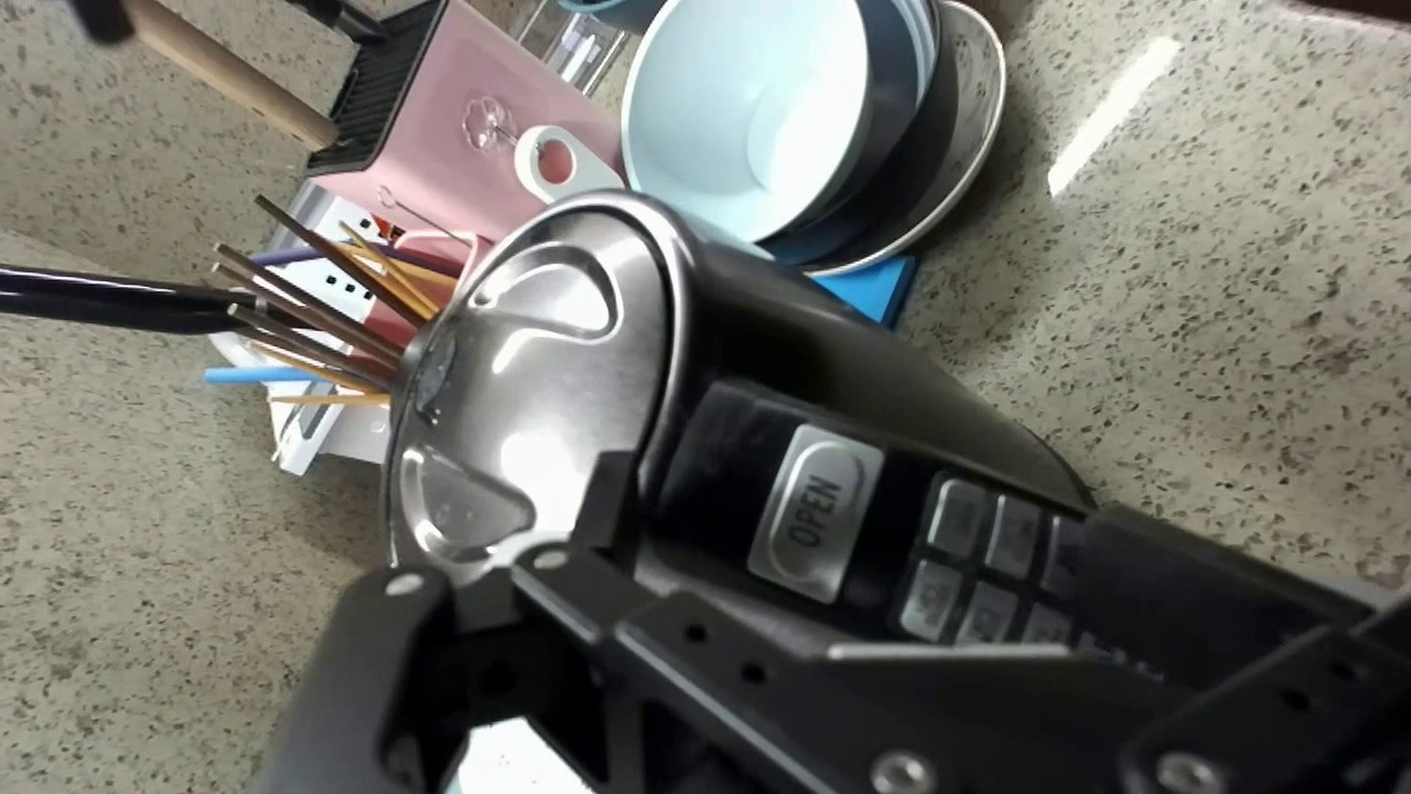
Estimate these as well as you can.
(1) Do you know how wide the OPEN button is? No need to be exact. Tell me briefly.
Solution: About 2 cm across.
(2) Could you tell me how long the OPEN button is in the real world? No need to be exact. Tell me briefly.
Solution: Best guess, 3 cm.
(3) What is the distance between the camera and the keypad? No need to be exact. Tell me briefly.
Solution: It's roughly 15 cm from the lens.
